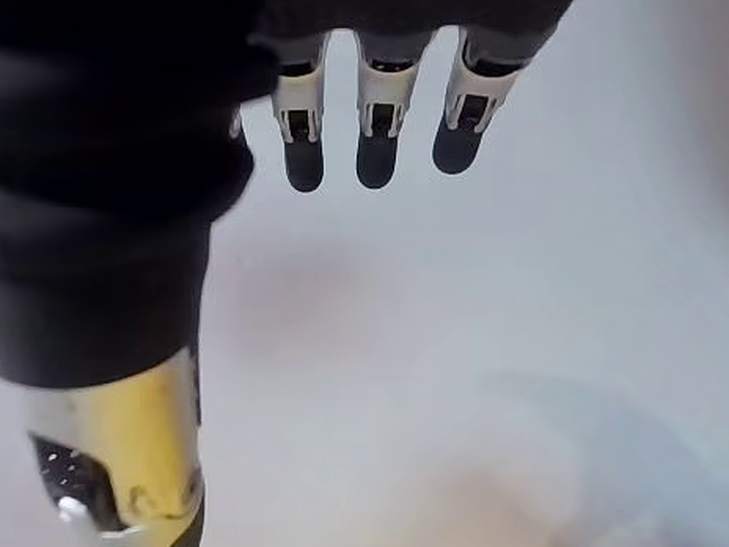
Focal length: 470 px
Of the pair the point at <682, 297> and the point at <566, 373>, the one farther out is the point at <682, 297>.
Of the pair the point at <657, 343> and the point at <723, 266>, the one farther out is the point at <723, 266>.
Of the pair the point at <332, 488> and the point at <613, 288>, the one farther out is the point at <613, 288>.
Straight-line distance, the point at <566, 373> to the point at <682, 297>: 20.1 centimetres.
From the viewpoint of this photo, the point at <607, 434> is 41.2 centimetres away.
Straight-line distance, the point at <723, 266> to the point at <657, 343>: 17.9 centimetres.
